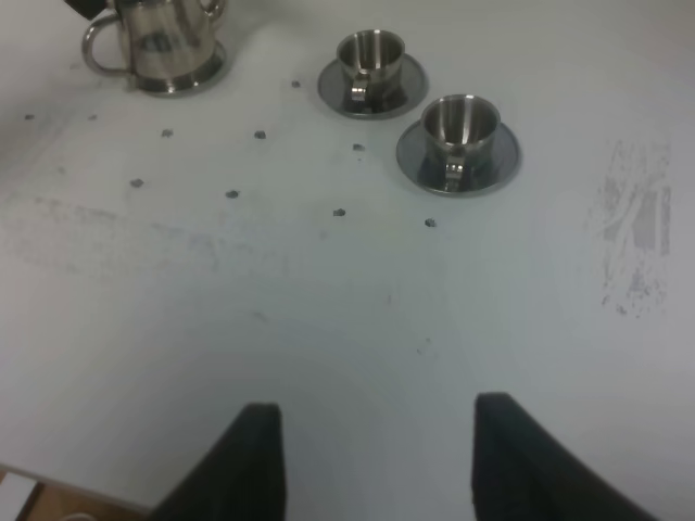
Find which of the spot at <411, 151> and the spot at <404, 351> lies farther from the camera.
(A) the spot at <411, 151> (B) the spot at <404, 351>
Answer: A
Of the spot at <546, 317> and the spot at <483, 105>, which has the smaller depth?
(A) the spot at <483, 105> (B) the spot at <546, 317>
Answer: B
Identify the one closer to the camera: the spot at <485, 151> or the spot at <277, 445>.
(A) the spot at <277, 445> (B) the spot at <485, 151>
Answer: A
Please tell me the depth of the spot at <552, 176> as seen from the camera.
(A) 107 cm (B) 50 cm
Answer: B
